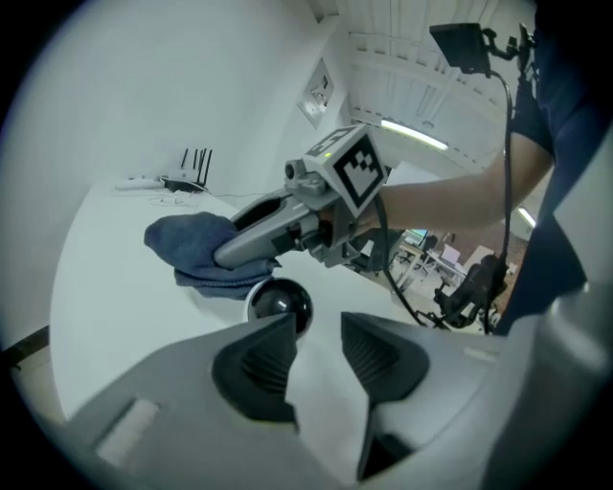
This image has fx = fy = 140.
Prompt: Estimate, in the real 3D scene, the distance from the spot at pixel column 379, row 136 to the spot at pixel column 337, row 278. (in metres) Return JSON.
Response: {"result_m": 3.738}

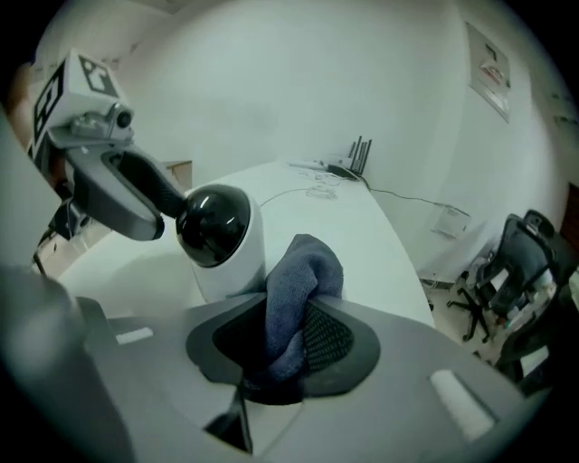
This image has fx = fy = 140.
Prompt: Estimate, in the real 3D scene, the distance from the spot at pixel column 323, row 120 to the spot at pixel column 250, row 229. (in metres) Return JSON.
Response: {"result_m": 0.979}

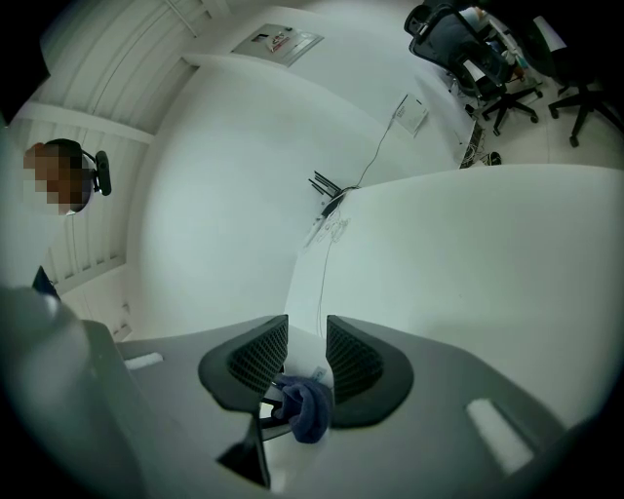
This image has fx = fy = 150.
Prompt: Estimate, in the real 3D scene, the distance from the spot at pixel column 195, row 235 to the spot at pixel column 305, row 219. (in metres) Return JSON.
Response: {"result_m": 0.995}

